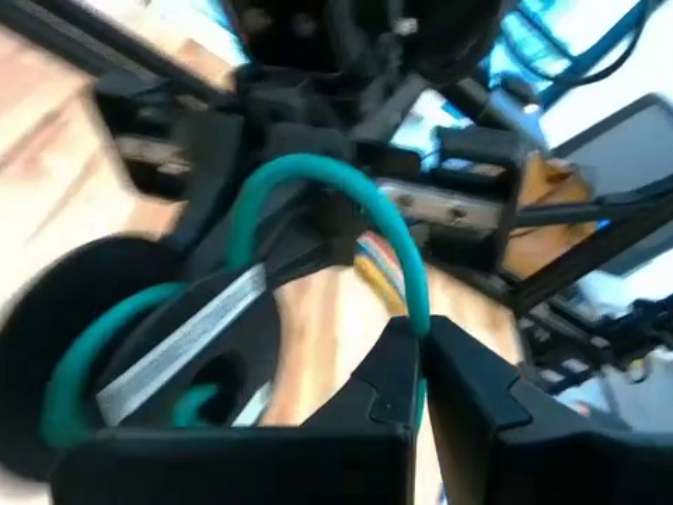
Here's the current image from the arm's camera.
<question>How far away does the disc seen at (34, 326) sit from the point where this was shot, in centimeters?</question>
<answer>About 9.7 centimeters from the camera.</answer>
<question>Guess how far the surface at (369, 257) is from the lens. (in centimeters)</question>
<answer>Roughly 51.9 centimeters from the viewpoint.</answer>
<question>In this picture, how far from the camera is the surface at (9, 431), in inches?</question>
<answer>Estimated at 3.8 inches.</answer>
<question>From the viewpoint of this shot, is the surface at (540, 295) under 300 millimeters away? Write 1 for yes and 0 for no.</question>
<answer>0</answer>
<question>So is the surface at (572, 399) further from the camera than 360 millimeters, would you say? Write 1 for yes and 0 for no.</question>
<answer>1</answer>
